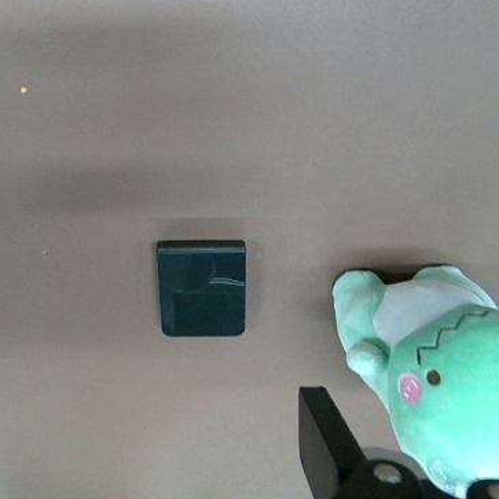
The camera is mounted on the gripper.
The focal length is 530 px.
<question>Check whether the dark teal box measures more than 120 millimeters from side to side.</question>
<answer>No</answer>
